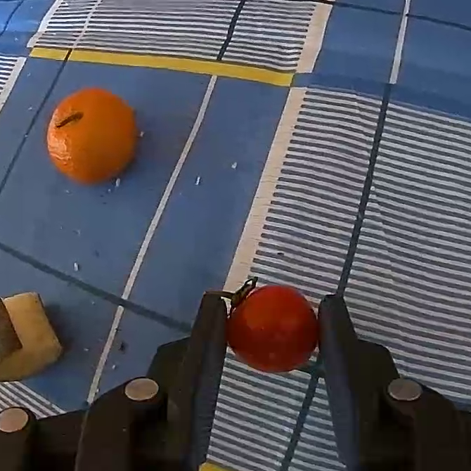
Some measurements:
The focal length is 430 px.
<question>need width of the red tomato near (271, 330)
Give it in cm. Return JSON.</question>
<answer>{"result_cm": 2.4}</answer>
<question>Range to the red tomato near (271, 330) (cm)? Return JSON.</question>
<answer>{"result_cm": 10.9}</answer>
